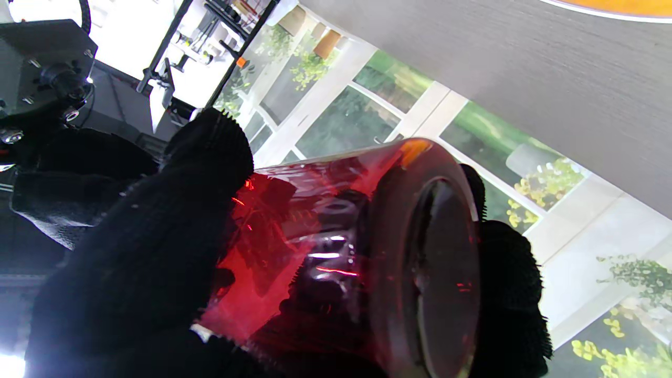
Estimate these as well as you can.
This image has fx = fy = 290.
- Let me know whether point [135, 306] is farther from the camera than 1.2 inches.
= yes
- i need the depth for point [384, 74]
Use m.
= 0.635
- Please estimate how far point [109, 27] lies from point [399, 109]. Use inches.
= 109.1
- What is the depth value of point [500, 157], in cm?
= 46.7
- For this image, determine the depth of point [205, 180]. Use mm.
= 68
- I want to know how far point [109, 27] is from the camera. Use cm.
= 224.5
